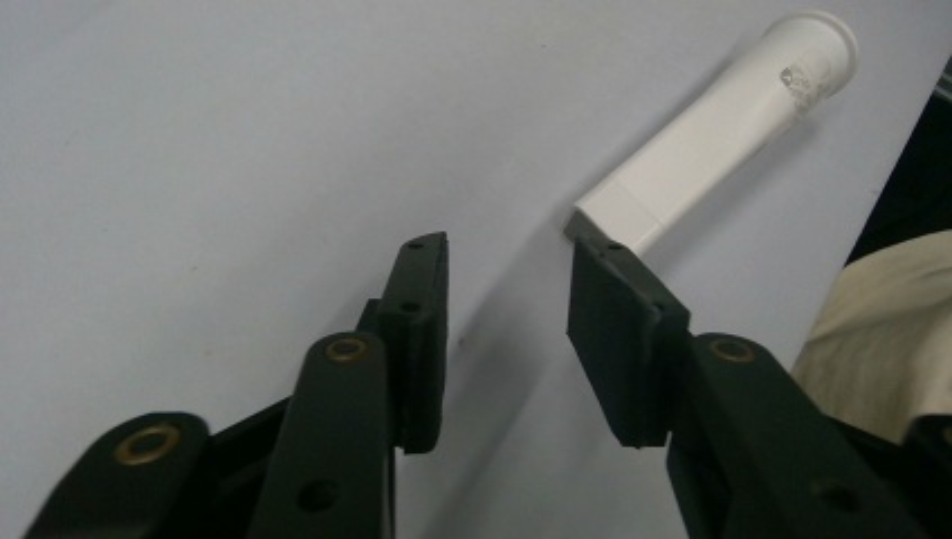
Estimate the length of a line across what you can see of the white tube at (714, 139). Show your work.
Physical size ≈ 1.9 cm
Endpoints: (688, 108), (736, 165)
Size in pixels = √((736 - 688)² + (165 - 108)²) = 75 px
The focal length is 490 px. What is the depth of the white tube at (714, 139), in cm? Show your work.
Distance from the camera = focal length × physical size / size in pixels = 490 × 1.9 / 75 = 12.4 cm
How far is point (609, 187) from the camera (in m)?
0.124
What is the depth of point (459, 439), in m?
0.117
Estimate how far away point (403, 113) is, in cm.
14.2
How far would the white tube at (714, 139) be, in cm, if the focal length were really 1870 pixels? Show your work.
Distance from the camera = focal length × physical size / size in pixels = 1870 × 1.9 / 75 = 47.4 cm
